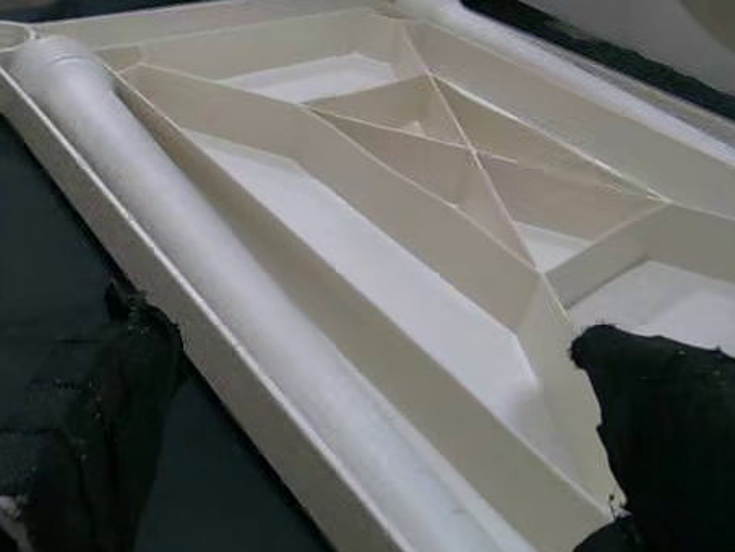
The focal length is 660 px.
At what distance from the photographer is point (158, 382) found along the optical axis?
94mm

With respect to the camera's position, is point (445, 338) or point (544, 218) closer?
point (445, 338)

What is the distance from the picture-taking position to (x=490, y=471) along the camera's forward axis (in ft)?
0.660

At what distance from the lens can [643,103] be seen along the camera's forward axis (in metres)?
0.373

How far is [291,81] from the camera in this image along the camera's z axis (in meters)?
0.404

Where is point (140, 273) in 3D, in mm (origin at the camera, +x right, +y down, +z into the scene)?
(-84, -1, 242)

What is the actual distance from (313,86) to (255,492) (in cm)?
26.8

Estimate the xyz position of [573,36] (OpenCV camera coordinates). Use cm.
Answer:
(17.2, -20.0, 55.0)

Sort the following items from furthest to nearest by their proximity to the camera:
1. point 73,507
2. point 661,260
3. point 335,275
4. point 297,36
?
point 297,36
point 661,260
point 335,275
point 73,507

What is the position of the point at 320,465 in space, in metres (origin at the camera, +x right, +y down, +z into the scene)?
(-0.013, 0.051, 0.179)

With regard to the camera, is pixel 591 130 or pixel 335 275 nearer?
pixel 335 275

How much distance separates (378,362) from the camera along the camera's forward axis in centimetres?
22.7

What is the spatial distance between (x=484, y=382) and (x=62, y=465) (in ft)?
0.633

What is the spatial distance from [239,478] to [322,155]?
172mm

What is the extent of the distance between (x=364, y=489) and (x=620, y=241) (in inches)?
7.05

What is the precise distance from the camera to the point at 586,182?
1.009 feet

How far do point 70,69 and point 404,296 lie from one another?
202mm

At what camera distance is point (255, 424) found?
0.200 m

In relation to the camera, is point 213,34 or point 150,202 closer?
point 150,202

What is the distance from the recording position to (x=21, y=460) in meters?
0.063

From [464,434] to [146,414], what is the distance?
0.135m

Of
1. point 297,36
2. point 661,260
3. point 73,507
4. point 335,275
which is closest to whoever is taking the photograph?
point 73,507

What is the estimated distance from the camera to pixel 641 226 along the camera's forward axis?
11.89 inches
